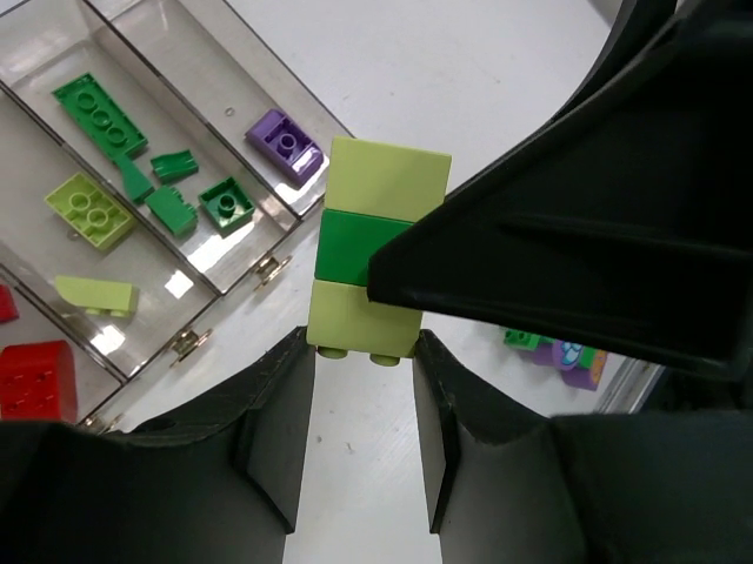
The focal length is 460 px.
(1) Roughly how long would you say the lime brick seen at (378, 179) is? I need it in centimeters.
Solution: ~3.1 cm
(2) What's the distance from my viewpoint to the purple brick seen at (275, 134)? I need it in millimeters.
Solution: ~385 mm
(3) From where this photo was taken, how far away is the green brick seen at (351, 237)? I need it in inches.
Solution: ~4.9 in
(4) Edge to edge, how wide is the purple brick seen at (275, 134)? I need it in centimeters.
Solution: ~3.6 cm
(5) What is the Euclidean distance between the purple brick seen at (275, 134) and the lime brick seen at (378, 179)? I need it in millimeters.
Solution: ~295 mm
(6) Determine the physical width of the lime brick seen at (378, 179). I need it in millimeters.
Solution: ~19 mm
